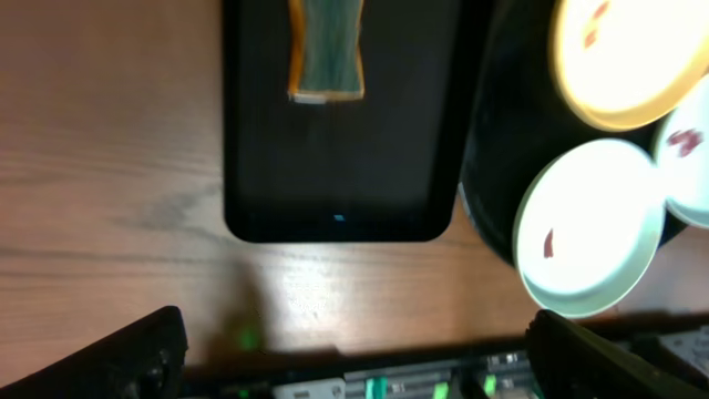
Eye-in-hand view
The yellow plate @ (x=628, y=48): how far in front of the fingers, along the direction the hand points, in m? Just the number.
0.287

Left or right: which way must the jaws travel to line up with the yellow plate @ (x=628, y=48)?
right

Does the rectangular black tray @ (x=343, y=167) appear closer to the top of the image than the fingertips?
yes

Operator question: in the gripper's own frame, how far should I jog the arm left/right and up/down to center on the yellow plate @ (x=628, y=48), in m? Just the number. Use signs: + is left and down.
-0.251, -0.053

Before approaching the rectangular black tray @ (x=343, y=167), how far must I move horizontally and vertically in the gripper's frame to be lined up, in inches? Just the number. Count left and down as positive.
0.4, 1.5

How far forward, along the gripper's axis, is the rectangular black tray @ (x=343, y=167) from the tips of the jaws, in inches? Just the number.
8.6

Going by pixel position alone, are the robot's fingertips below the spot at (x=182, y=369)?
no

